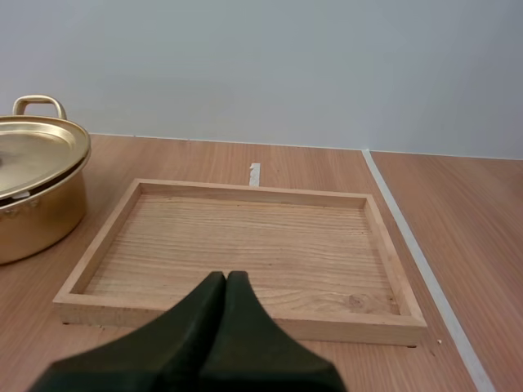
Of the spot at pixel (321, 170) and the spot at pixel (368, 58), the spot at pixel (368, 58) is higher.
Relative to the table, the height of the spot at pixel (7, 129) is 0.070 m.
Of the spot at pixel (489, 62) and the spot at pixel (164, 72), the spot at pixel (164, 72) is lower.
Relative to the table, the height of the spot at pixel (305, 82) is 0.096 m.
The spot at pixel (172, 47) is 0.129 m above the table.
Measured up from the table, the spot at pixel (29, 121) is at 0.074 m.
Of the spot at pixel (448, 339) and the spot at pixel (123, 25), the spot at pixel (123, 25) is higher.
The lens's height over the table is 0.218 m.
